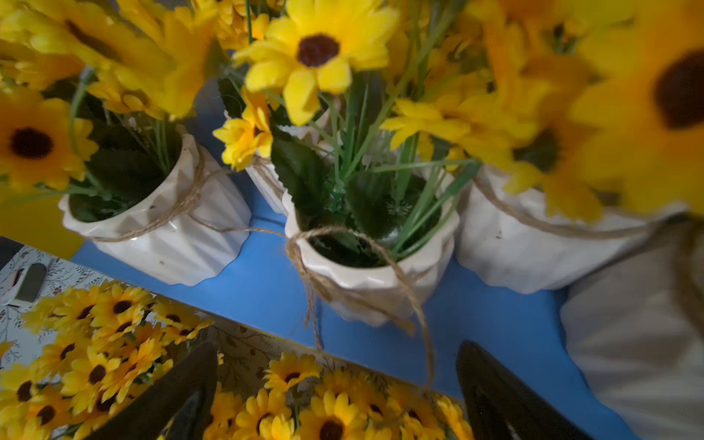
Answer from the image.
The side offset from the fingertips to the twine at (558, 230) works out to 9 cm to the right.
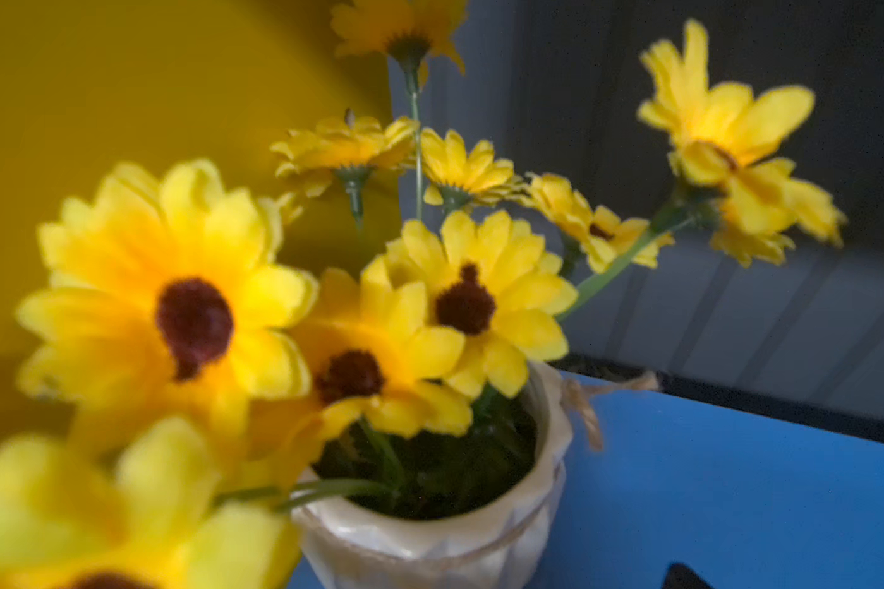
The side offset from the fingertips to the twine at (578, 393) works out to 4 cm to the right.
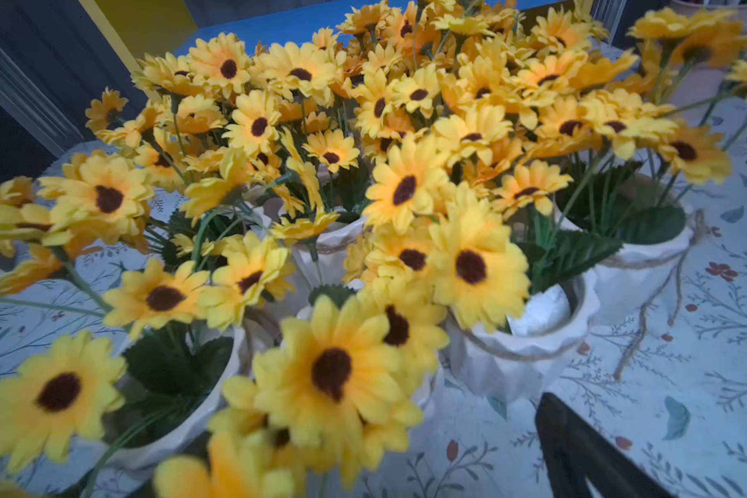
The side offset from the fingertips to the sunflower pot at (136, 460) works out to 12 cm to the left.
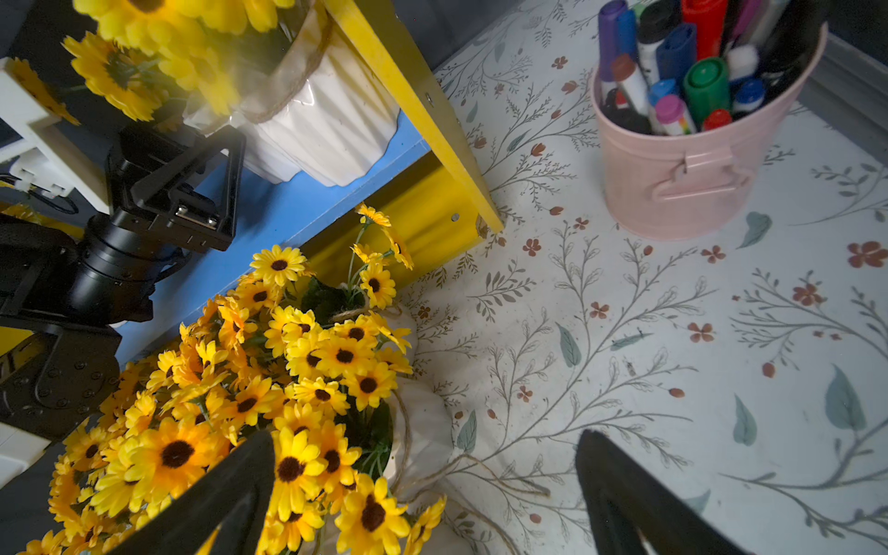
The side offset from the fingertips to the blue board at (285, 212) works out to 13 cm to the left.
